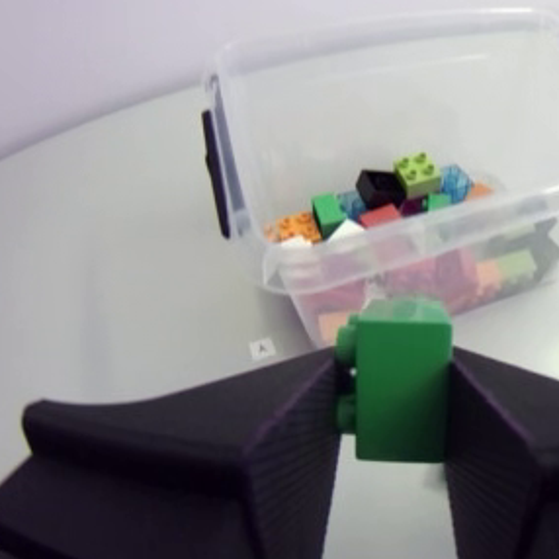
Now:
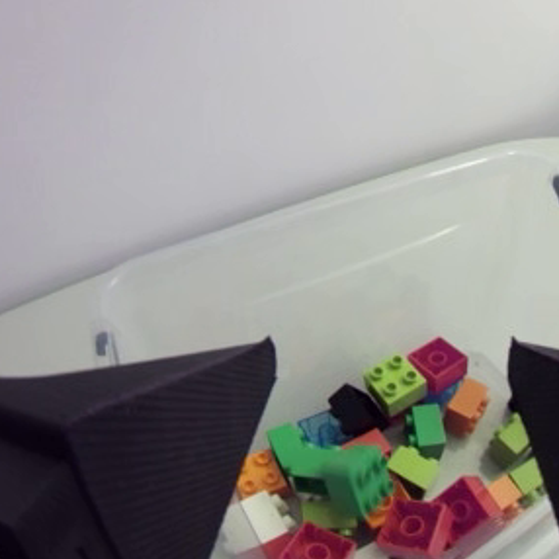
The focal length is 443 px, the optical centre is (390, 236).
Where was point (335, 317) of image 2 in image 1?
[380, 106]
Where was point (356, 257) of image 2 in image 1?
[402, 60]
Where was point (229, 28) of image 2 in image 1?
out of view
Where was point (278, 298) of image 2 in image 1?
[340, 80]
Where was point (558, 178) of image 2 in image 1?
out of view
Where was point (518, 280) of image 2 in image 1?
[530, 114]
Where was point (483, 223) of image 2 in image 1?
[505, 60]
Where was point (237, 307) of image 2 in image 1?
[309, 81]
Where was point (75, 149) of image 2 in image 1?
out of view
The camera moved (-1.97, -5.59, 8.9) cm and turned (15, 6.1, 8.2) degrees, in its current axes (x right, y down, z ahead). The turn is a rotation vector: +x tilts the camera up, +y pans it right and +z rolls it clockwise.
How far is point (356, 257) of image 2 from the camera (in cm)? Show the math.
Match in image 1: (402, 60)
Lens distortion: too large to triangulate
Depth by eye ≈ 24.9 cm
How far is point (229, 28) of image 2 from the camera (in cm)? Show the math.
Match in image 1: out of view, so can't triangulate
Depth by eye ≈ 38.1 cm
